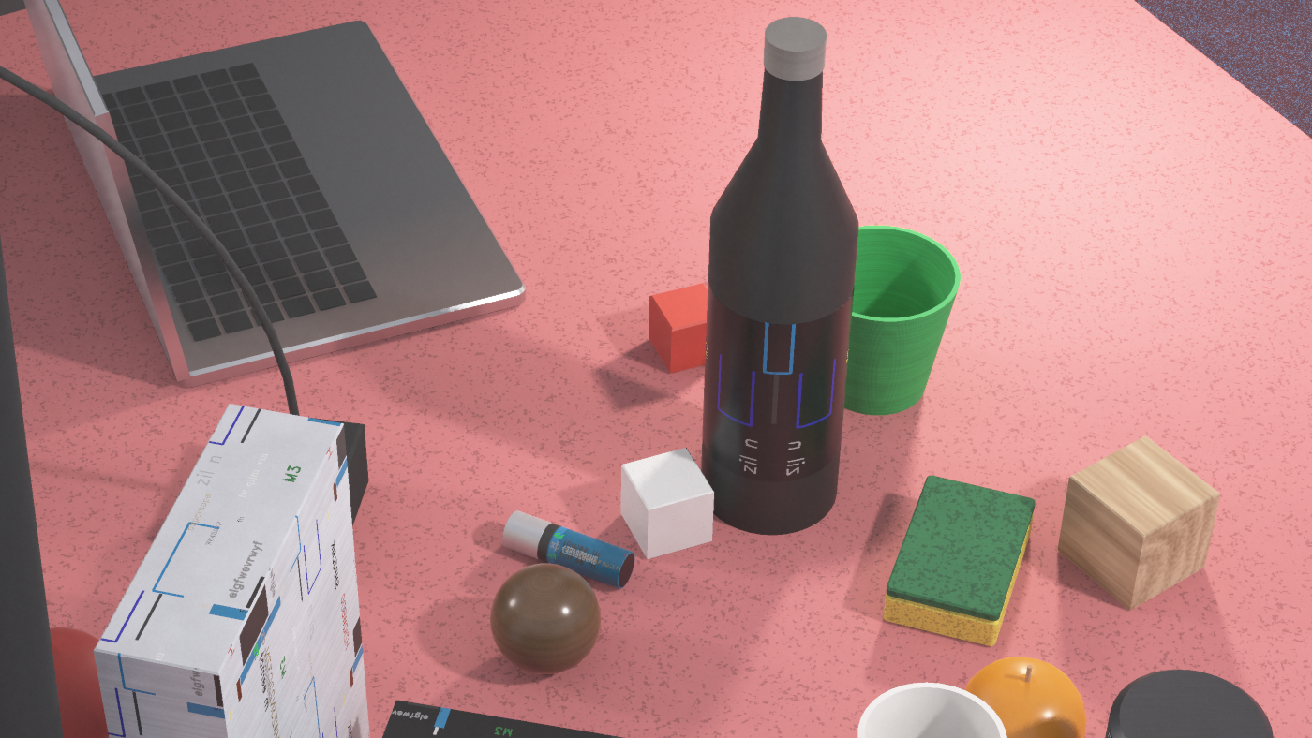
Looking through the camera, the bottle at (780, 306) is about 1.34 m away.
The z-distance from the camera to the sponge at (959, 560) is 1.39 m.
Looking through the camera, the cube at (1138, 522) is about 1.38 m away.
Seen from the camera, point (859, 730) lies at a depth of 1.20 m.
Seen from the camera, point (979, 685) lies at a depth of 1.29 m.
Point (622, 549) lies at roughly 1.41 m from the camera.
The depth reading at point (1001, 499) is 1.43 m.
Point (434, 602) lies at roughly 1.40 m from the camera.
